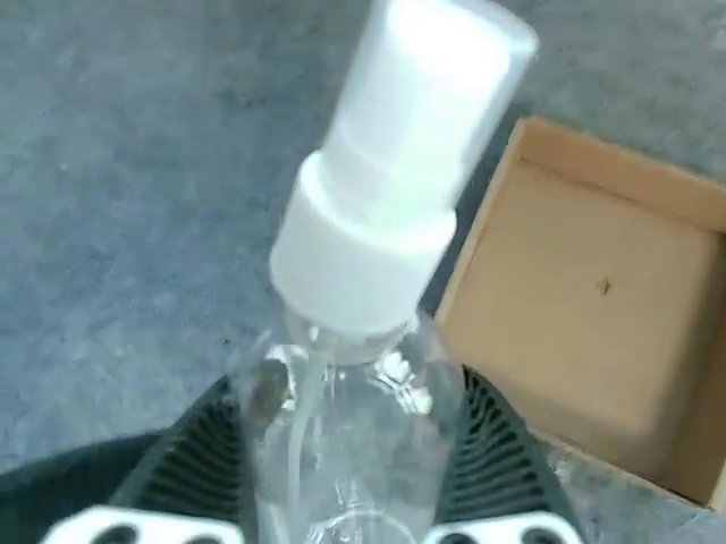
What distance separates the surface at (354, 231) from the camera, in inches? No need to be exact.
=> 3 inches
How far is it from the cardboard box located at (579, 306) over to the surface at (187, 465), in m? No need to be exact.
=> 0.26 meters
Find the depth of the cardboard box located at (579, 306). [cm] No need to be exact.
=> 29 centimeters
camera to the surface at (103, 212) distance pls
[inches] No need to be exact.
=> 13 inches
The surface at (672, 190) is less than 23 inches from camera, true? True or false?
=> true
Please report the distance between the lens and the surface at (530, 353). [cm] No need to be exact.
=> 29 centimeters
